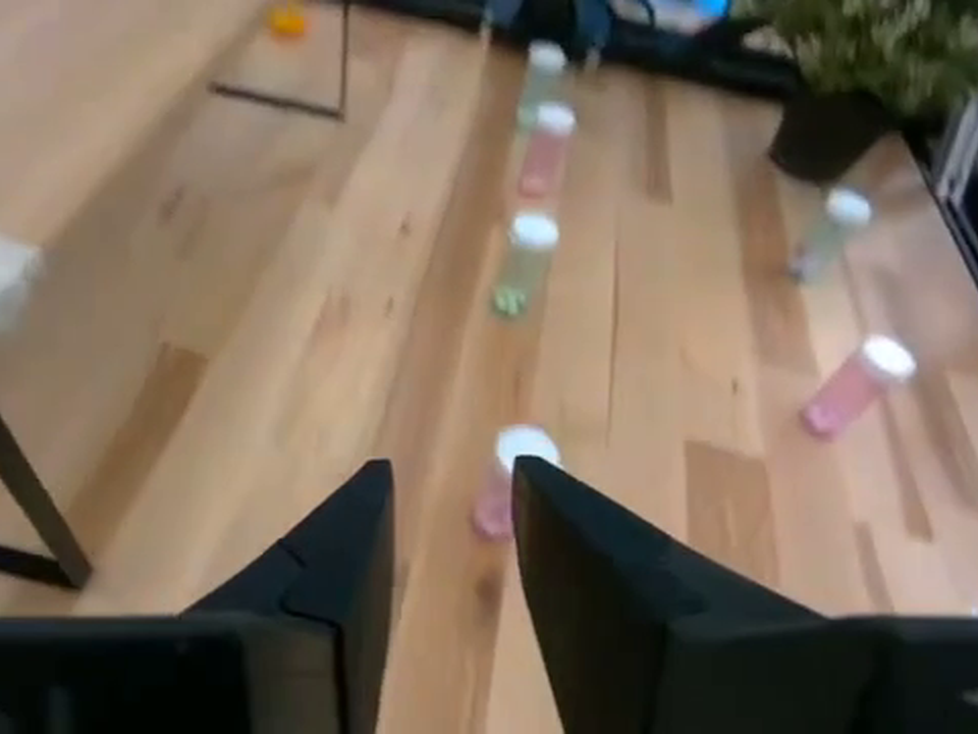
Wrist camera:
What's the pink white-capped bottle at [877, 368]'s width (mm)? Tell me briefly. Best guess: 25 millimeters.
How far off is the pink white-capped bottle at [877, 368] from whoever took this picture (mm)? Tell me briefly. About 342 millimeters.
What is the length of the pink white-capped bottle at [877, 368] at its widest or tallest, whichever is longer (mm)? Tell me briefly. Looks like 66 millimeters.
